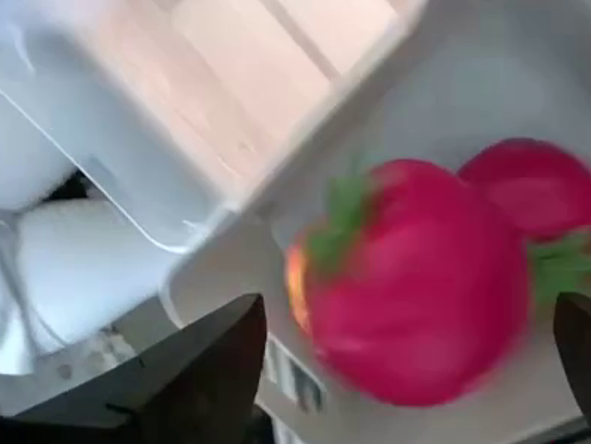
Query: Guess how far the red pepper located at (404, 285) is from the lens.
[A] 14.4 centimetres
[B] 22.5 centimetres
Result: A
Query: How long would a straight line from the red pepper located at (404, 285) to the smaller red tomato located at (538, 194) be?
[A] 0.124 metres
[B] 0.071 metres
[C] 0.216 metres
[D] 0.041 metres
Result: B
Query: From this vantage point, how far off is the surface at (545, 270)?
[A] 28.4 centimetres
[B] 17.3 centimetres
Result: B
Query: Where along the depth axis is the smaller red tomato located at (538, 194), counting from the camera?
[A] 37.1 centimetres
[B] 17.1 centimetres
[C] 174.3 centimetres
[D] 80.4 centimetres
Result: B
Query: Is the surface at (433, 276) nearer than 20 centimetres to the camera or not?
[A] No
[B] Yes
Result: B
